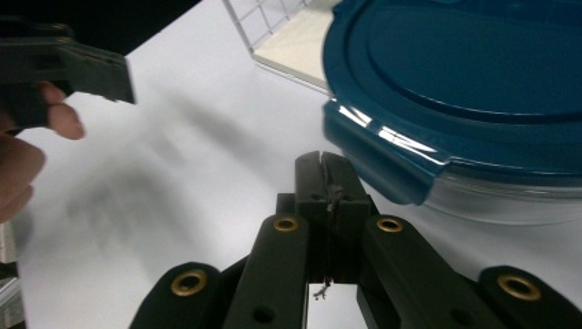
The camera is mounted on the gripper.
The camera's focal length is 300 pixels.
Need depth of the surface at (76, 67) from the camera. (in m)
0.150 meters from the camera.
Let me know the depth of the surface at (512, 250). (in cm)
14.0 centimeters, roughly.
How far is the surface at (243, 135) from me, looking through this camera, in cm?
Approximately 24.3 centimeters.
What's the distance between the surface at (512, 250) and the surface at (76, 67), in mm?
About 232 millimeters.
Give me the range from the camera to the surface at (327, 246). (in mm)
It's 80 millimeters away.
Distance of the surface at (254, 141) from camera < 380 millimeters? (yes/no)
Yes
